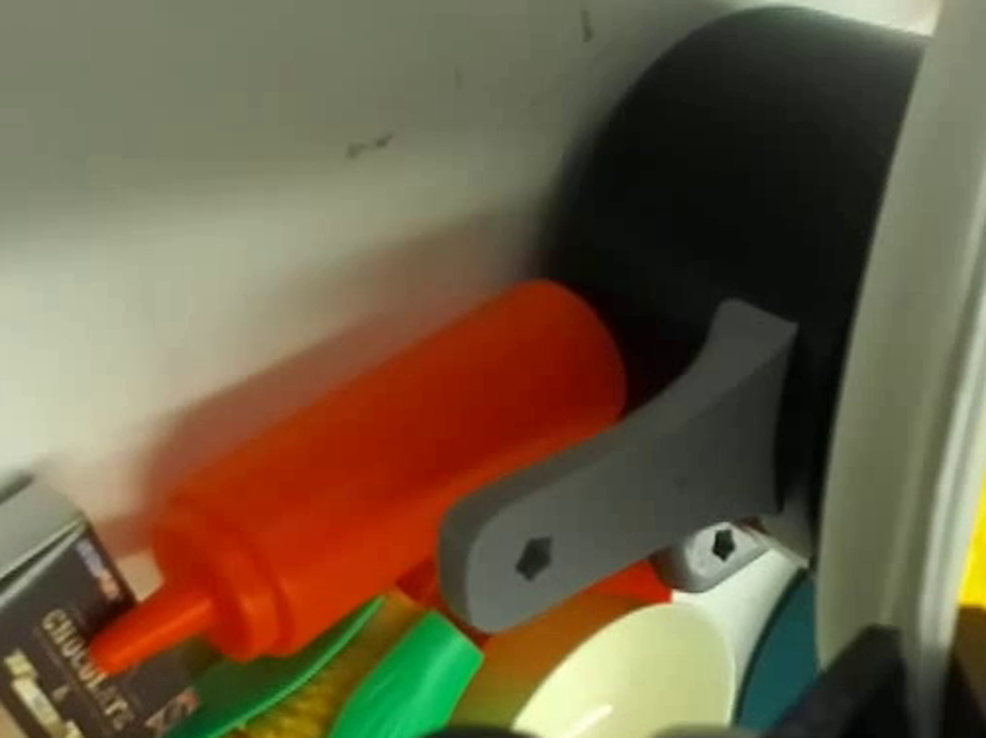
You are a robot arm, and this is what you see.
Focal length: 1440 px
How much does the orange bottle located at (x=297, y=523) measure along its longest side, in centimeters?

Roughly 11.4 cm.

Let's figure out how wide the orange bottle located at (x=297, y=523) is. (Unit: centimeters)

I'd put it at 3.5 cm.

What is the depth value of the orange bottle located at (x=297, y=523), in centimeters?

I'd estimate 25.2 cm.

